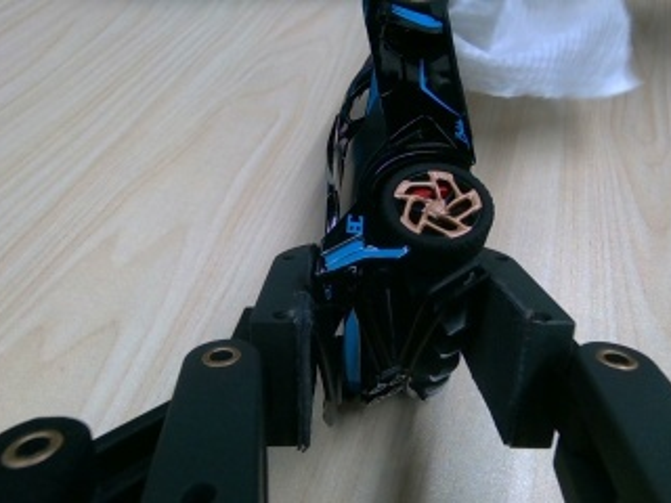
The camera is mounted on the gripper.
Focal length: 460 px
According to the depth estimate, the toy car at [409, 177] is 83 mm from the camera.
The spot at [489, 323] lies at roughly 79 mm from the camera.
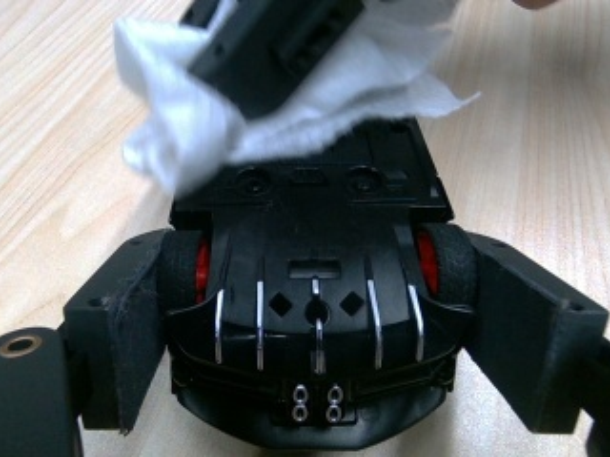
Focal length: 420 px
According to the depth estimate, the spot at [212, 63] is 88 mm from the camera.
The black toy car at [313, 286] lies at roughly 74 mm from the camera.
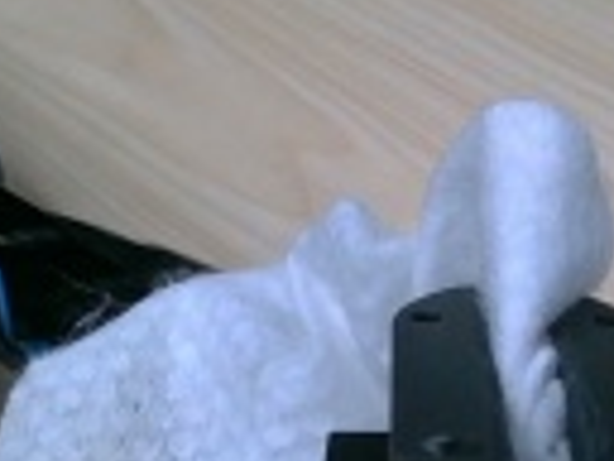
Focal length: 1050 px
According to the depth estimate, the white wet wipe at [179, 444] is 116 mm from the camera.
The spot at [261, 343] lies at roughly 122 mm from the camera.
